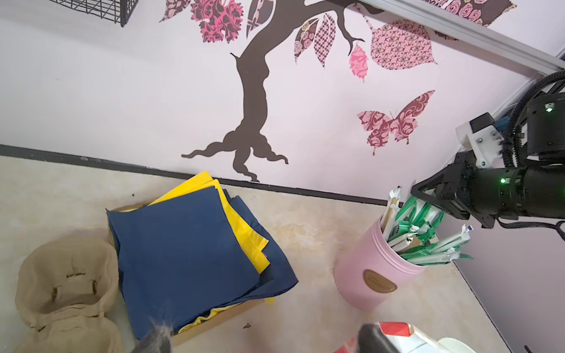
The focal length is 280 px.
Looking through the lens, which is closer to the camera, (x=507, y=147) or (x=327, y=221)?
(x=507, y=147)

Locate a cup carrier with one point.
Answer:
(66, 279)

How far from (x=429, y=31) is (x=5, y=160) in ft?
2.68

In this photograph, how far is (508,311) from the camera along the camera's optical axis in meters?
0.70

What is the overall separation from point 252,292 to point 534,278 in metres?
0.65

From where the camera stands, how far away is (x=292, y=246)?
0.59 m

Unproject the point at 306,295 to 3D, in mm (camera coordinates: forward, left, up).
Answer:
(528, -42, -207)

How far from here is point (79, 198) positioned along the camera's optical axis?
0.48m

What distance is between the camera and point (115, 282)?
13.85 inches

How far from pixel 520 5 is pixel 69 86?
32.63 inches

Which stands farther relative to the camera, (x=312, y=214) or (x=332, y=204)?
(x=332, y=204)

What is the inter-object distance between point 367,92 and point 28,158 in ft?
2.27

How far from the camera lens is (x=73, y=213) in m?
0.46

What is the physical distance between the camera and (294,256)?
578 mm

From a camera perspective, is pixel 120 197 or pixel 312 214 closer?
pixel 120 197

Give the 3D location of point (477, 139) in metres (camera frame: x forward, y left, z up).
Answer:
(0.427, -0.274, 0.048)

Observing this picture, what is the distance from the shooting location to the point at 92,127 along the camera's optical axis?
52.9 centimetres

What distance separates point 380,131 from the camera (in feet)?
2.37
